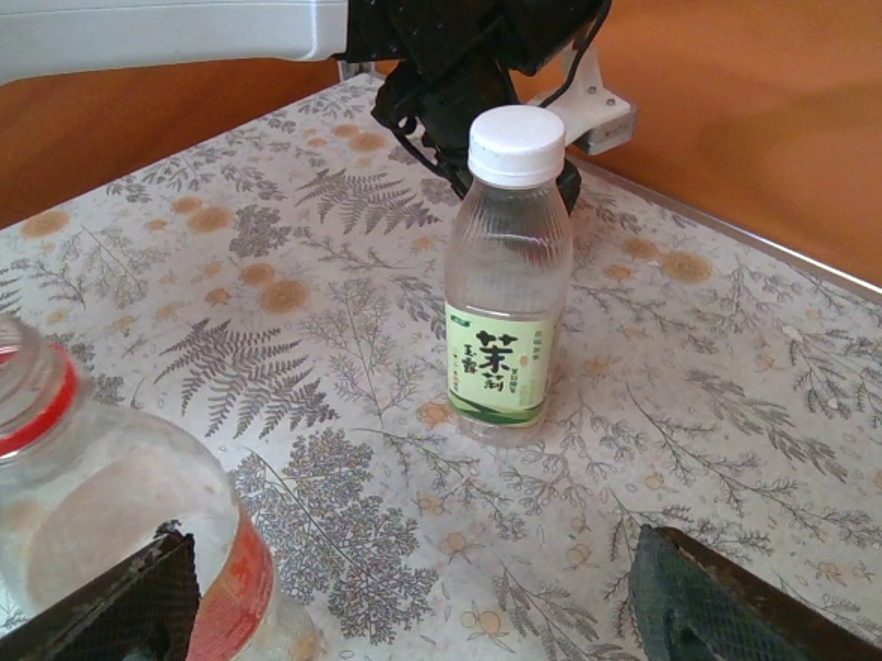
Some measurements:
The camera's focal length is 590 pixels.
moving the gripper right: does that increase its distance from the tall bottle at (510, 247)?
no
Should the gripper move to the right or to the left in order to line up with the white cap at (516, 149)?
right
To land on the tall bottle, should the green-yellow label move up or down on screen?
up
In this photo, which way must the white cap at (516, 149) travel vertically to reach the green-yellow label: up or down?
down
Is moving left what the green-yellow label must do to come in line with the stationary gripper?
yes
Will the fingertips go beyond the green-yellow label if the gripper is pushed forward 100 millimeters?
no
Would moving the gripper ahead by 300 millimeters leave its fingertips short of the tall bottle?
no
